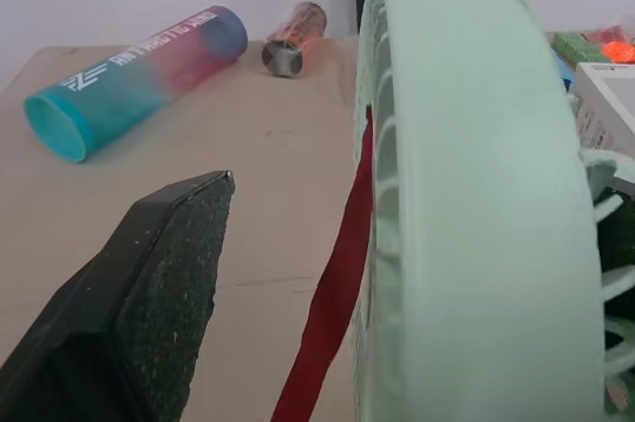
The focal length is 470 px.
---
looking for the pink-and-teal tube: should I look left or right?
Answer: left
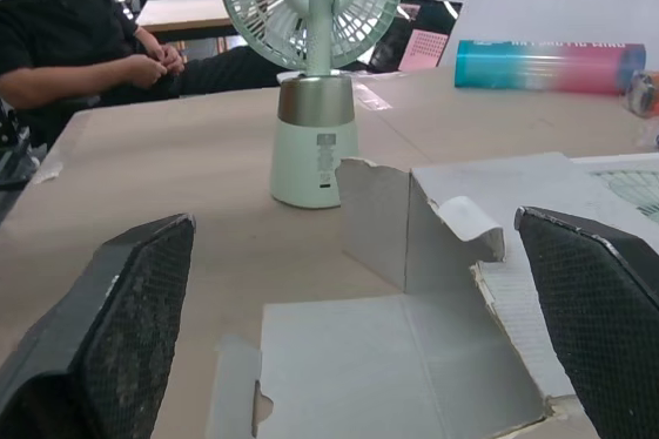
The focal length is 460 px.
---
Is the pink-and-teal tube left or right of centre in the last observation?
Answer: right
